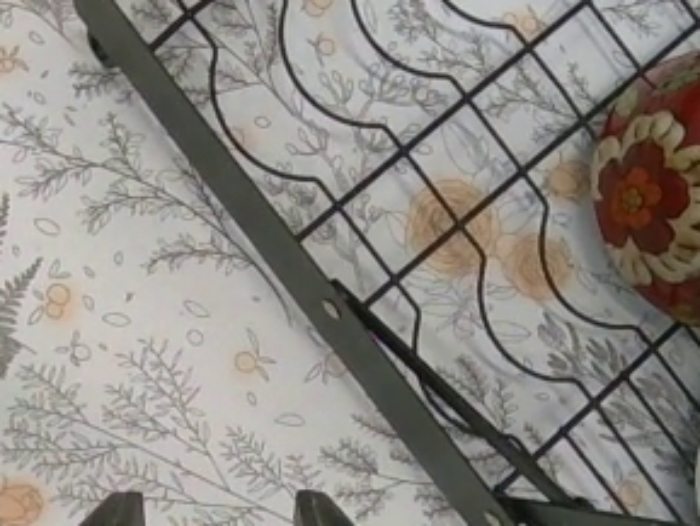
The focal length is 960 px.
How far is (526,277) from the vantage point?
1.350ft

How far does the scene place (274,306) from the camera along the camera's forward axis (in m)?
0.385

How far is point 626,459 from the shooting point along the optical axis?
40.9 cm

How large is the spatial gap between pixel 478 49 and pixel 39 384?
22.7 centimetres

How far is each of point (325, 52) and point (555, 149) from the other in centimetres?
10.5

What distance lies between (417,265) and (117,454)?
144mm

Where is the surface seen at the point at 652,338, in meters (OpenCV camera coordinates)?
(0.127, 0.033, 0.421)

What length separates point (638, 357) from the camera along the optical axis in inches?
16.46

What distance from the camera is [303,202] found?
1.287 ft

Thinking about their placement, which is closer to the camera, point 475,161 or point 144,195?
point 144,195

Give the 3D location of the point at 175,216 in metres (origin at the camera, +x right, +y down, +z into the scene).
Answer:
(-0.070, -0.018, 0.379)

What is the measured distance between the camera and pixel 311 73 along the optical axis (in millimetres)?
400

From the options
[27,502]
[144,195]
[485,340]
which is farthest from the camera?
[485,340]

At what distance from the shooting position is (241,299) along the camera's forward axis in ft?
1.251

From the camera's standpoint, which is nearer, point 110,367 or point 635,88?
point 110,367

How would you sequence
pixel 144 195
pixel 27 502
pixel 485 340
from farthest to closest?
pixel 485 340
pixel 144 195
pixel 27 502

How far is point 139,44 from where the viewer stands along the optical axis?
320 millimetres

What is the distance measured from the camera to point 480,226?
0.410m

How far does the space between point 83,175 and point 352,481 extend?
163 mm

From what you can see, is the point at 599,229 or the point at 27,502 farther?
the point at 599,229

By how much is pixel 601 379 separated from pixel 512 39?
0.147 metres

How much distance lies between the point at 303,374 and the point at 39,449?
10.9 cm

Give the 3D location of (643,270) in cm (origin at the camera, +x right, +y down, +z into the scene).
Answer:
(11.3, 0.4, 39.0)
